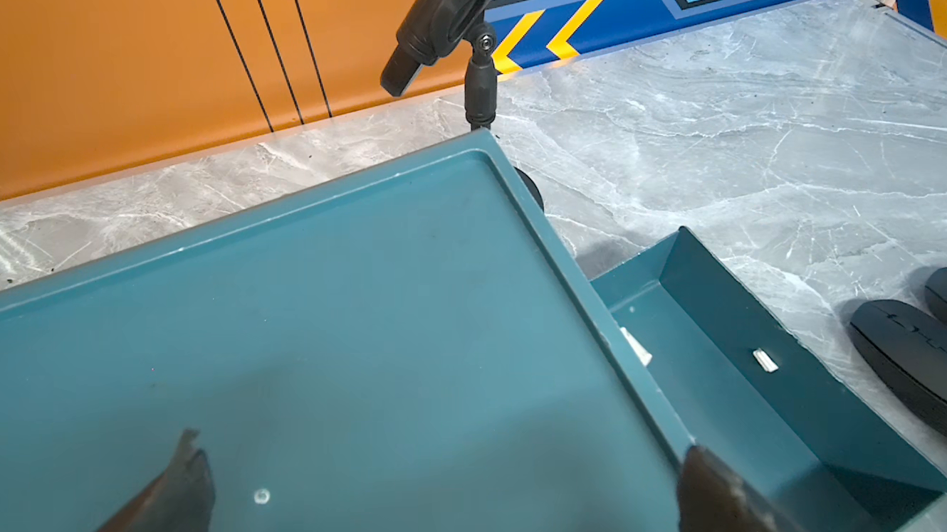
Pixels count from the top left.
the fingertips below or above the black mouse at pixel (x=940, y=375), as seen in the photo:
Below.
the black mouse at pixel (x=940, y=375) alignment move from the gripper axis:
320 mm right and 146 mm down.
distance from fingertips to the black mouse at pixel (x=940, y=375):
389 mm.
